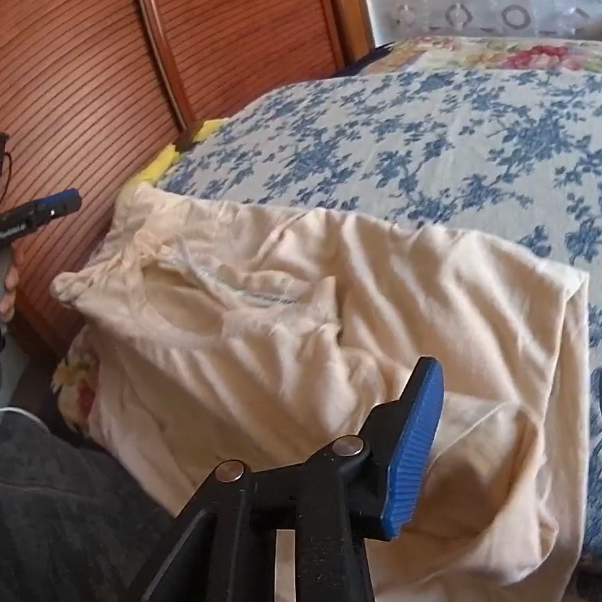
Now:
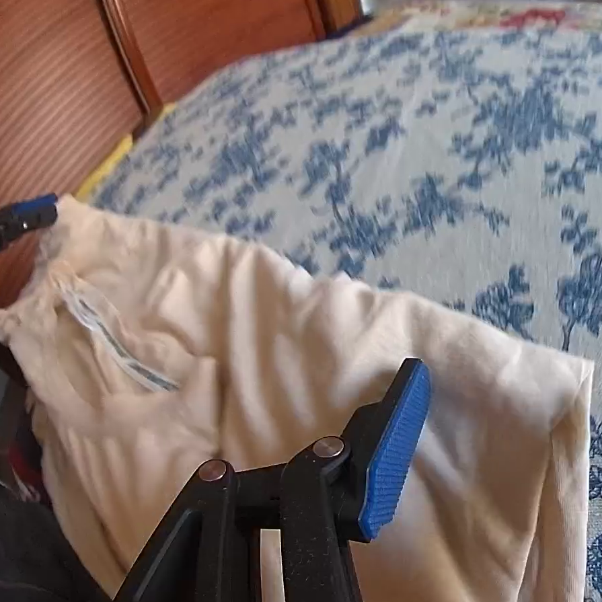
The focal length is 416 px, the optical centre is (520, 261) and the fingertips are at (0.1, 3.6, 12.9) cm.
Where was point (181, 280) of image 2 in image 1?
[291, 236]
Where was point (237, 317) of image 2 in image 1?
[352, 250]
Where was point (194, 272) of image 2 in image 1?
[302, 230]
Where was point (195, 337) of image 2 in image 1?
[309, 270]
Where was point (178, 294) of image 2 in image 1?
[289, 245]
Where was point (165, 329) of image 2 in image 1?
[279, 268]
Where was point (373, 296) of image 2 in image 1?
[456, 231]
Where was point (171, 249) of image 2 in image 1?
[270, 219]
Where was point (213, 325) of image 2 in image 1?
[323, 263]
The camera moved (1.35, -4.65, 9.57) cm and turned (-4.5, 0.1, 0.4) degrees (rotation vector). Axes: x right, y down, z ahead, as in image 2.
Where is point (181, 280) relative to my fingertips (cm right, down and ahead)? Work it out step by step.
In image 1: (291, 236)
Lens distortion: too large to triangulate
Estimated depth ≈ 16.0 cm
Right of the camera ≈ -17.3 cm
Down from the camera ≈ 1.0 cm
Offset = (right, down, depth) − fingertips = (-17.3, 1.0, 16.0) − (0.1, 3.6, 12.9) = (-17.4, -2.6, 3.1) cm
Between the fingers? no
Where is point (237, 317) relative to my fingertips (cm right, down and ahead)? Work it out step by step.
In image 1: (352, 250)
Lens distortion: too large to triangulate
Estimated depth ≈ 13.9 cm
Right of the camera ≈ -11.4 cm
Down from the camera ≈ 2.3 cm
Offset = (right, down, depth) − fingertips = (-11.4, 2.3, 13.9) − (0.1, 3.6, 12.9) = (-11.5, -1.3, 1.0) cm
Between the fingers? no
